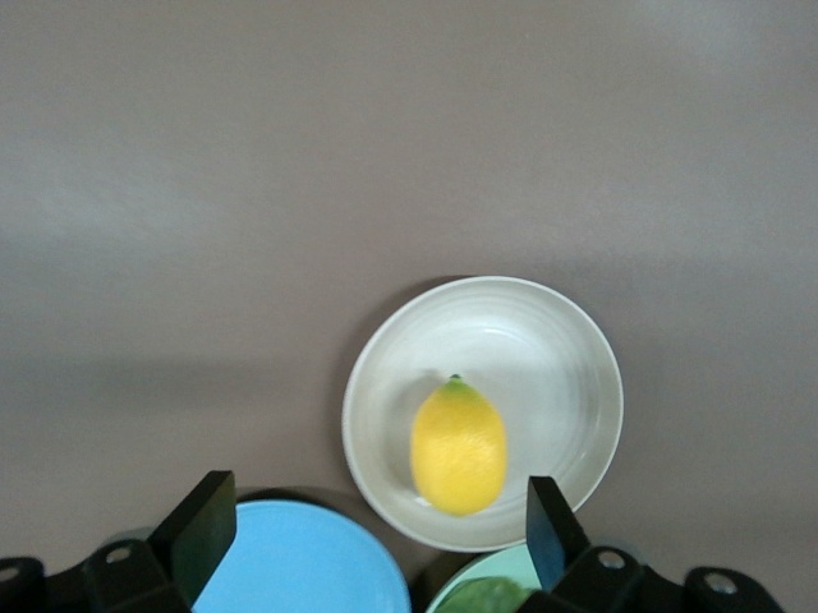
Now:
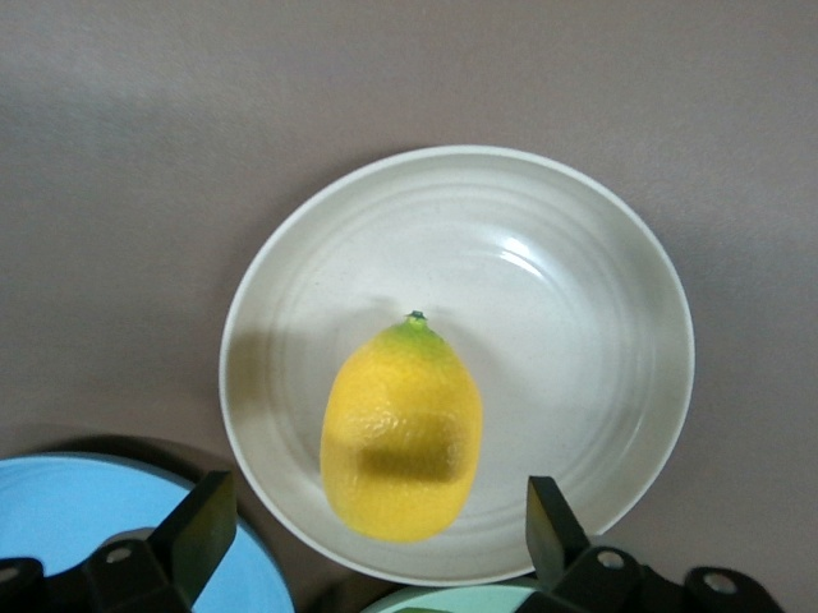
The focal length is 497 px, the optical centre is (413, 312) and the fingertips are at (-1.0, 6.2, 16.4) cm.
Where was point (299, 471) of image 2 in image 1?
[393, 490]
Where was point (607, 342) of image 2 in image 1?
[569, 372]
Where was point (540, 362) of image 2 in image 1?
[530, 392]
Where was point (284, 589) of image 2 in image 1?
[398, 572]
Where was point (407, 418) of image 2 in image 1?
[465, 436]
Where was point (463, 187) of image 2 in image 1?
[467, 297]
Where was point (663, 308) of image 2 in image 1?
[596, 347]
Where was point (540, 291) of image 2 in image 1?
[522, 349]
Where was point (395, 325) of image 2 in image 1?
[444, 384]
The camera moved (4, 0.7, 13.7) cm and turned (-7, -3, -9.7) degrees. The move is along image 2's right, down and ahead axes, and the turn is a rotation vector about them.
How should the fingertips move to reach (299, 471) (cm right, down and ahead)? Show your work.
In image 1: (393, 490)
Lens distortion: small
Without the rotation = (393, 490) rotated by (7, 3, 9.7) degrees = (396, 421)
Disparity in x = 396 − 299 = 97 px
Pixels from centre = 396 − 413 = -17 px
Depth = (focal length × move right − pixels from centre × move ahead) / disparity = (497 × 4 − (-17) × 13.7) / 97 = (1988 − (-232.9)) / 97 = 2220.9 / 97 = 22.9 cm
Right of the camera = (x − centre x) × depth / focal length = (299 − 413) × 22.9 / 497 = -5.3 cm
Down from the camera = (y − centre y) × depth / focal length = (471 − 312) × 22.9 / 497 = 7.3 cm
Offset = (right, down, depth) − fingertips = (-5.3, 7.3, 22.9) − (-1.0, 6.2, 16.4) = (-4.3, 1.1, 6.5) cm
Is that point where the fingertips would close? no
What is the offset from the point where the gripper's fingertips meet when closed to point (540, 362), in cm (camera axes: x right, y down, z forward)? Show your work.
In image 1: (530, 392)
Lens distortion: small, but the parallax is too slight for a reliable depth
Depth ≈ 22.5 cm
Right of the camera = (x − centre x) × depth / focal length = (540 − 413) × 22.5 / 497 = 5.7 cm
Down from the camera = (y − centre y) × depth / focal length = (362 − 312) × 22.5 / 497 = 2.3 cm
Offset = (right, down, depth) − fingertips = (5.7, 2.3, 22.5) − (-1.0, 6.2, 16.4) = (6.7, -3.9, 6.1) cm
Is that point where the fingertips would close? no
